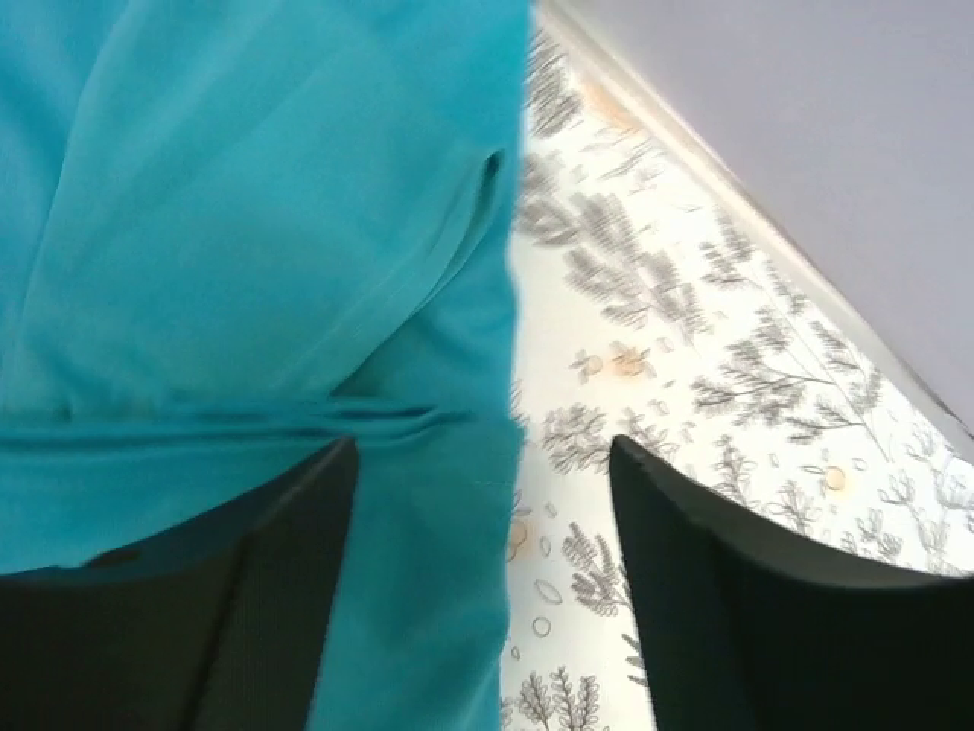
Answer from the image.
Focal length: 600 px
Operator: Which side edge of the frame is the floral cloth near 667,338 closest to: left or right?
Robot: Right
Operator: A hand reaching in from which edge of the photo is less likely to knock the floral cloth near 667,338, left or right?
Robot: Left
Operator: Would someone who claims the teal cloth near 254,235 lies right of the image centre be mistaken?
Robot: Yes
